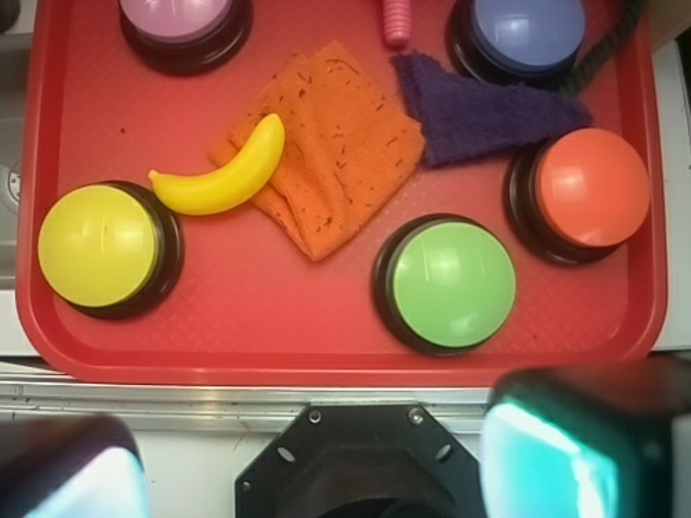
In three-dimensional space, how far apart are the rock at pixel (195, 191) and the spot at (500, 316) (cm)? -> I don't see the rock anywhere in the frame.
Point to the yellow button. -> (101, 244)
